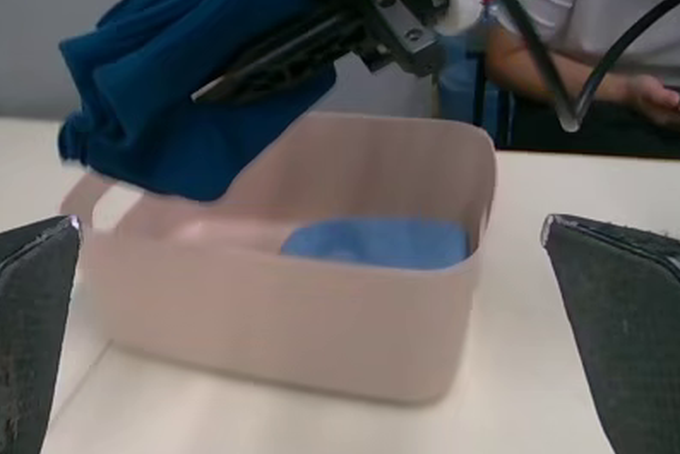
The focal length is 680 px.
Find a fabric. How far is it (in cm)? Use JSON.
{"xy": [163, 43], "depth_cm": 22.9}
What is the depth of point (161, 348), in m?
0.392
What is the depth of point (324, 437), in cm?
34.5
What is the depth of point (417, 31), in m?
0.235
